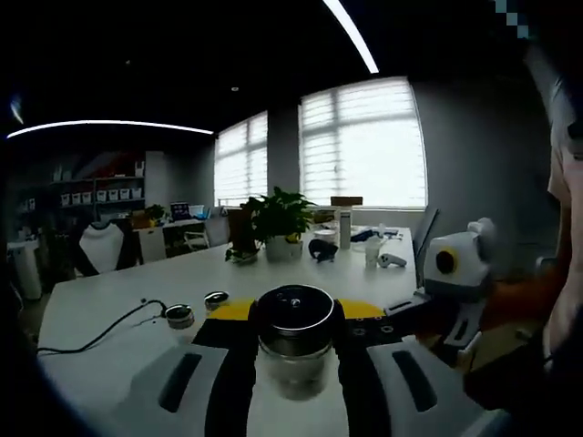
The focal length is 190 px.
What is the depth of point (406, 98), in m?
1.746
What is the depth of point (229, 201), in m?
3.798
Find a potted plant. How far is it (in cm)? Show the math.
Position in the image: (280, 216)
Edge pixels: (253, 230), (312, 216)
Apparent span = √((312 − 253)² + (230 − 216)²) = 61 px
Real span ≈ 30.8 cm
Depth = focal length × real span ÷ apparent span = 190 × 30.8 ÷ 61 = 95.9 cm
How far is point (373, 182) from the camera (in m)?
2.184
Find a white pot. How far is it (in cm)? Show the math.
Position in the image: (280, 250)
Edge pixels: (265, 248), (301, 248)
Apparent span = 301 − 265 = 36 px
Real span ≈ 18.6 cm
Depth = focal length × real span ÷ apparent span = 190 × 18.6 ÷ 36 = 98.2 cm
